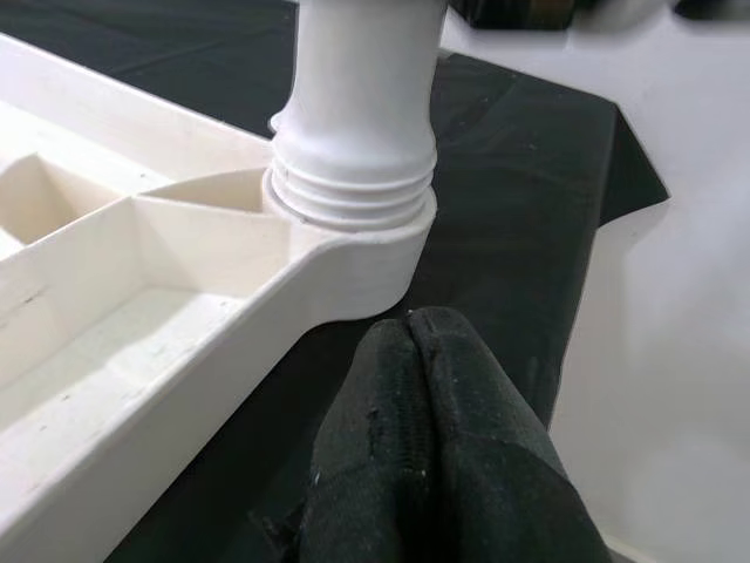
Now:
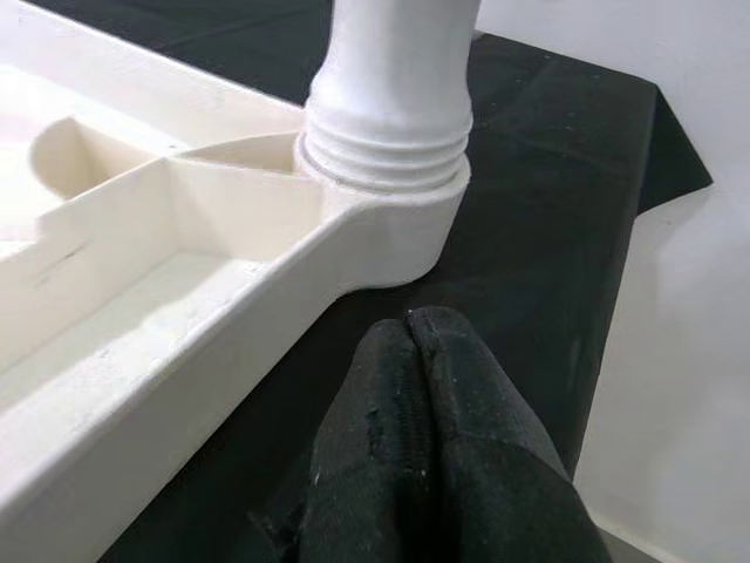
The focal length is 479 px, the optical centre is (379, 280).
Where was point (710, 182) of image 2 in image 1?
[667, 197]
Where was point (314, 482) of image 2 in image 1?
on the gripper
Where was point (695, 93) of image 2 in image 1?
[652, 112]
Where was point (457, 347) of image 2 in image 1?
on the gripper
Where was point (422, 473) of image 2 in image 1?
on the gripper
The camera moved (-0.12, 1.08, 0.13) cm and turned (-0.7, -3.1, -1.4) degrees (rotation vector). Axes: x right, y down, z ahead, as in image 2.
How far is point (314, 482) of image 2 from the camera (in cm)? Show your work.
In image 1: it moves with the camera, so can't triangulate
Depth ≈ 6.1 cm
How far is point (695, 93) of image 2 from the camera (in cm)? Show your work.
In image 1: (652, 112)
Lens distortion: small
With the camera's turn undone = (652, 112) rotated by (0.7, 3.1, 1.4) degrees = (693, 107)
Disparity in y = 107 - 93 = 14 px
Pixels from centre = 107 - 280 = -173 px
Depth = (focal length * move down - pixels from centre * move ahead) / disparity = (479 * 1.08 - (-173) * 0.13) / 14 = (517.32 - (-22.49)) / 14 = 539.81 / 14 = 38.6 cm
